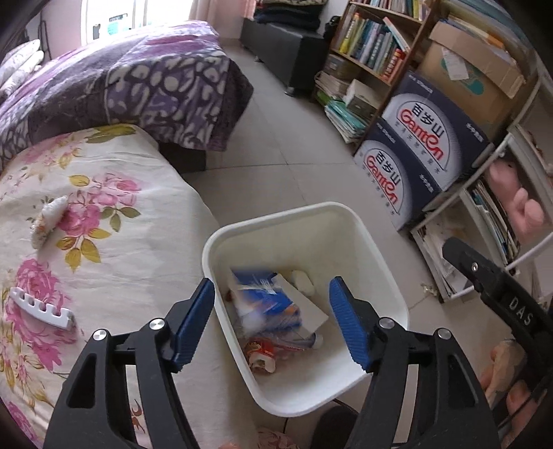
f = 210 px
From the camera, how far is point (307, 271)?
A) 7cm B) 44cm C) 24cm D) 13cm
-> B
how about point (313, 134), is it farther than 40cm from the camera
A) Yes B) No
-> A
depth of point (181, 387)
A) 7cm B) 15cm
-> B
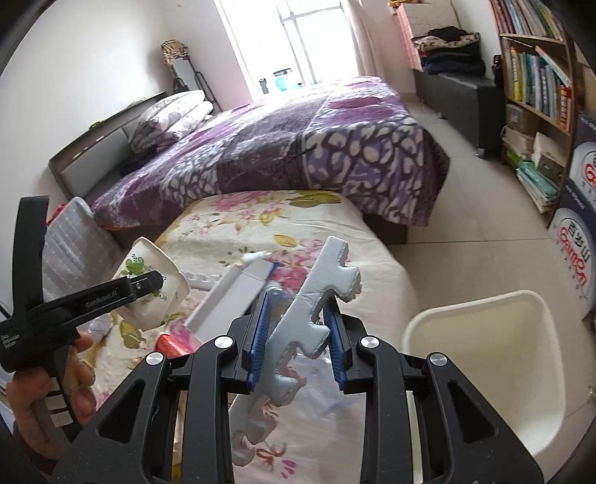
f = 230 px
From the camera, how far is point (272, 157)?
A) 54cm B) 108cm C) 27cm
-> A
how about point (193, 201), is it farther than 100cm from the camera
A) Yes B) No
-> B
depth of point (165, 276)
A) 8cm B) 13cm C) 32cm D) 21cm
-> D
